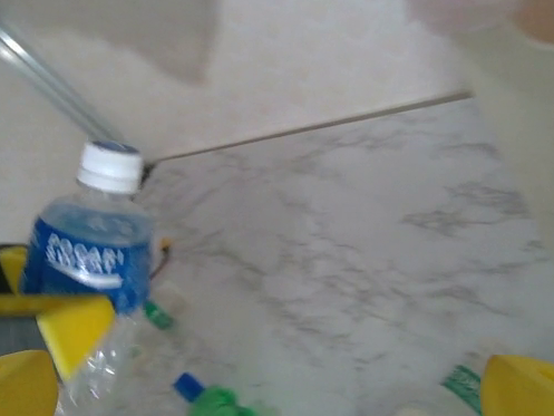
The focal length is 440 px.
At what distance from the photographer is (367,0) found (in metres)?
0.46

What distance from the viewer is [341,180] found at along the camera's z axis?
0.53 m

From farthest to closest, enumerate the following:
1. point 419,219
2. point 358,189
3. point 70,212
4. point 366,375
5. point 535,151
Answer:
point 358,189 > point 419,219 > point 366,375 > point 70,212 > point 535,151

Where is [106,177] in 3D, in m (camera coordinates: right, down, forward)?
(-0.087, -0.015, 0.220)

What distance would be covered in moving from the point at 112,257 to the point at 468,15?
0.18m

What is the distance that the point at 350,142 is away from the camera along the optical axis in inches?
22.40

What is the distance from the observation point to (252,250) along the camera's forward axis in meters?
0.55

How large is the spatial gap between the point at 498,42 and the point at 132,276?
0.630 feet

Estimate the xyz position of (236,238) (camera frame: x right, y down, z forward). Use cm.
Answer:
(-5.3, 4.0, 57.7)

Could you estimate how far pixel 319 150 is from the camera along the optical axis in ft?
1.96

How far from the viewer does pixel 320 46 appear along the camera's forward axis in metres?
0.52

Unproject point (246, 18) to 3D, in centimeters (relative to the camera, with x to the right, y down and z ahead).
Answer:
(-3.6, -22.8, 52.5)

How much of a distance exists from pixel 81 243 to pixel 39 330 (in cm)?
4.3

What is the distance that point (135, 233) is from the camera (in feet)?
0.75

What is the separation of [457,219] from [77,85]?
67.9 centimetres

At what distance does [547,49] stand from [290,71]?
1.515 feet

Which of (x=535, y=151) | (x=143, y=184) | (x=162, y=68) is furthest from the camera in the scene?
(x=143, y=184)

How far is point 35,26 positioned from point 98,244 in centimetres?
62.8

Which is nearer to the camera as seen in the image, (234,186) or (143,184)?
(234,186)

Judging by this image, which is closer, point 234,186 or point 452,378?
point 452,378

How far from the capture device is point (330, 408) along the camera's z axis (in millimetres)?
363

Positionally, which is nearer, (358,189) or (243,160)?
(358,189)

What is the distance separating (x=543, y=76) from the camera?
0.15 metres
